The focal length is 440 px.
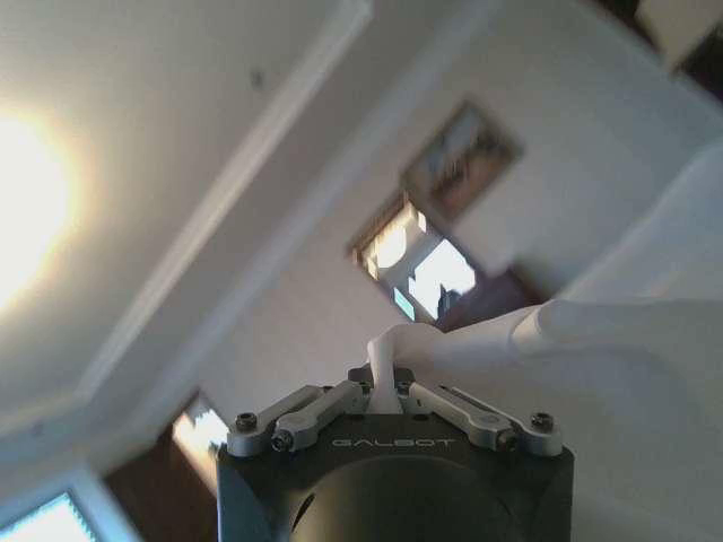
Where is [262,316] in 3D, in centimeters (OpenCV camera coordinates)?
(-74.9, 34.1, 355.7)

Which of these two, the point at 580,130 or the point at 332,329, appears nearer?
the point at 580,130

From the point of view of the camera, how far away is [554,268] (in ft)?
9.235

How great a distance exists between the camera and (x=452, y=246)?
9.854ft

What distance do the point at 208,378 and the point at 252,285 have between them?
944 millimetres

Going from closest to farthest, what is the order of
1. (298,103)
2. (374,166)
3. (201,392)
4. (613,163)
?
(298,103), (613,163), (374,166), (201,392)

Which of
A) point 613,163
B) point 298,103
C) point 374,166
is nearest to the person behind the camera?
point 298,103

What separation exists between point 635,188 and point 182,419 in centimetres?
385.8

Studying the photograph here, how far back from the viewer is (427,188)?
308.3cm

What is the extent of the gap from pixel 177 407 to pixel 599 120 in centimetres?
386.0

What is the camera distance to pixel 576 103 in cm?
271.2

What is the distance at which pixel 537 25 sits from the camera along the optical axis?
2781 millimetres

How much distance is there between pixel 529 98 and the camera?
2.824 m

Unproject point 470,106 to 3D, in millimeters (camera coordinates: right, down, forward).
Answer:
(769, -1129, 2969)

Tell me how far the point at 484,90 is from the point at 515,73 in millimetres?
215

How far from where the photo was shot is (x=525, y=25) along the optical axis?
2811mm

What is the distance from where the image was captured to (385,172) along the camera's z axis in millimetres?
3227

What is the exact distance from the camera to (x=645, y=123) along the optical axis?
102.61 inches

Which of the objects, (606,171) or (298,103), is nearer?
(298,103)

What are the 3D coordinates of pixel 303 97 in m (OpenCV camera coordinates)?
(-0.278, -0.932, 2.329)

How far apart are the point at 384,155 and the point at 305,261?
0.997m

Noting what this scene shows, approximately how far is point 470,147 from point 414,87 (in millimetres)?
577

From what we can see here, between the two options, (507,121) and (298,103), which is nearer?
(298,103)
